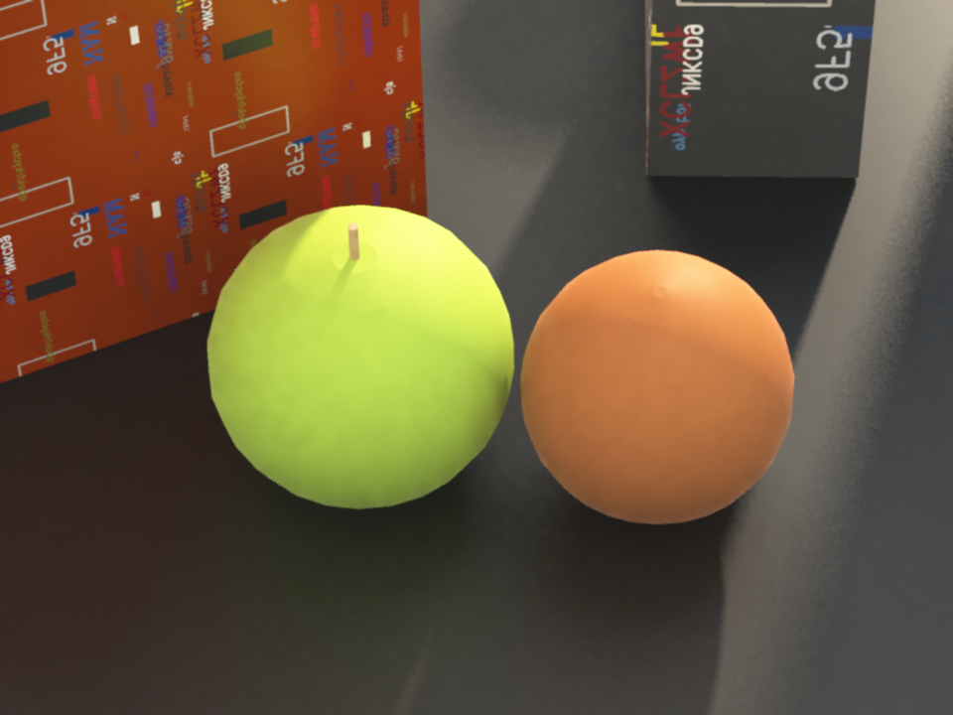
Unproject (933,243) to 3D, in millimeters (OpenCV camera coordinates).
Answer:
(123, -31, 858)

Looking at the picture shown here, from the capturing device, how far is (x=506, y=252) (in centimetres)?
85.8

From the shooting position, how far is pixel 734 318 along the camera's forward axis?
2.477 ft

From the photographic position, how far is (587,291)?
2.501 feet

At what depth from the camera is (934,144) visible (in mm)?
885

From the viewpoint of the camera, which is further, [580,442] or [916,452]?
[916,452]

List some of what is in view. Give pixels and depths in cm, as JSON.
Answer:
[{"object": "ball", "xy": [657, 387], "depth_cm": 74.5}]

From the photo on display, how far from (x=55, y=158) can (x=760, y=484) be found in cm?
19.3

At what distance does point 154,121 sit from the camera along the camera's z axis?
789 millimetres

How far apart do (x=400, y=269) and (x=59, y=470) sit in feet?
0.367

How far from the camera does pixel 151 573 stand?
2.574 ft

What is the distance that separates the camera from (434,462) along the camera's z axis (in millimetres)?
765

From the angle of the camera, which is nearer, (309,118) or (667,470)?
(667,470)

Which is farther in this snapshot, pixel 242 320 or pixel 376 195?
pixel 376 195

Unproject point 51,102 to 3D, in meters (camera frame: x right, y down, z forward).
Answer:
(-0.103, -0.061, 0.770)

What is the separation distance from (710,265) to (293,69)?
4.62 inches

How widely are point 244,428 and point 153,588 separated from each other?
48 mm

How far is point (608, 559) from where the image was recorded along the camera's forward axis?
0.785 metres
